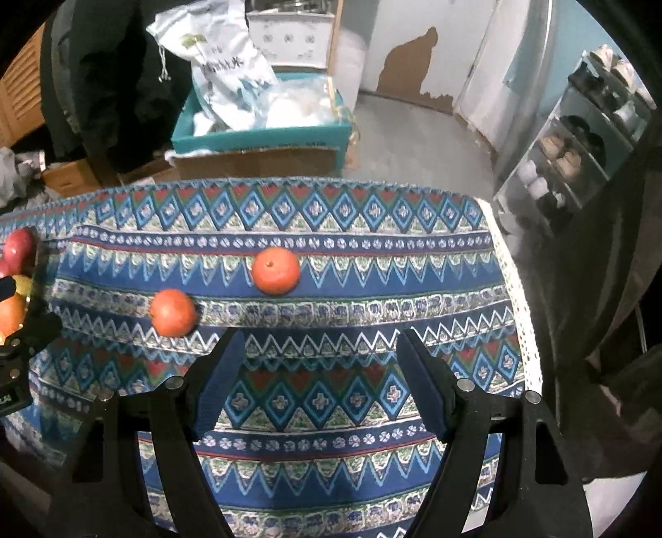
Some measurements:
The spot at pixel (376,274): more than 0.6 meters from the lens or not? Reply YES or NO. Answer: NO
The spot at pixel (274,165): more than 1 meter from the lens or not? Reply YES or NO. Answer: NO
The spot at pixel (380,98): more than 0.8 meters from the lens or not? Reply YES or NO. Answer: YES
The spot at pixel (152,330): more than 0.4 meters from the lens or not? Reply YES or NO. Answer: NO
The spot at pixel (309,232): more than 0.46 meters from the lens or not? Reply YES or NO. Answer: NO
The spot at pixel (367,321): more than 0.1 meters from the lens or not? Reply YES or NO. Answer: YES
